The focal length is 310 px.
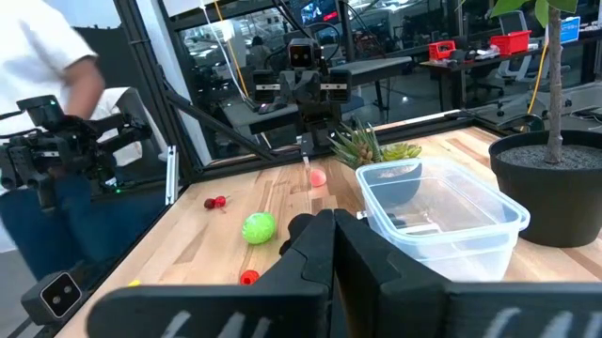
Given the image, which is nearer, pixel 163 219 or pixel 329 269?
pixel 329 269

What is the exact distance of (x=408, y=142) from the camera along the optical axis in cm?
74.7

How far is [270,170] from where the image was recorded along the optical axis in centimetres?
76.3

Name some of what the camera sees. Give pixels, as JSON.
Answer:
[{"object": "person", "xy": [47, 84]}]

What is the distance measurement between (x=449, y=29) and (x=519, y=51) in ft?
3.061

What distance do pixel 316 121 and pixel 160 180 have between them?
18.17 inches

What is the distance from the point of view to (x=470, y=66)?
7.653 feet

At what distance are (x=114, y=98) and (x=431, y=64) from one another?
2547 millimetres

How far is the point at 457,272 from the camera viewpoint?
26.7 cm

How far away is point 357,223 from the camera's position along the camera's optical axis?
91 millimetres

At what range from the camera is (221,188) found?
71.8cm

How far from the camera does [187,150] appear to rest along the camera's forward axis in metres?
0.784

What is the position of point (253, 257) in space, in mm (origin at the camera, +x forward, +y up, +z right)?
(428, -124, -76)

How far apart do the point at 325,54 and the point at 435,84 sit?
9.375 ft

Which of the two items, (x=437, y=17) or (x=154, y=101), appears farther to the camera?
(x=437, y=17)

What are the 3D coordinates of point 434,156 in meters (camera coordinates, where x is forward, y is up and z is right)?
(0.625, 0.027, 0.261)

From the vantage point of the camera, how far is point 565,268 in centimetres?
29.7

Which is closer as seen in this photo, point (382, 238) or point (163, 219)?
point (382, 238)
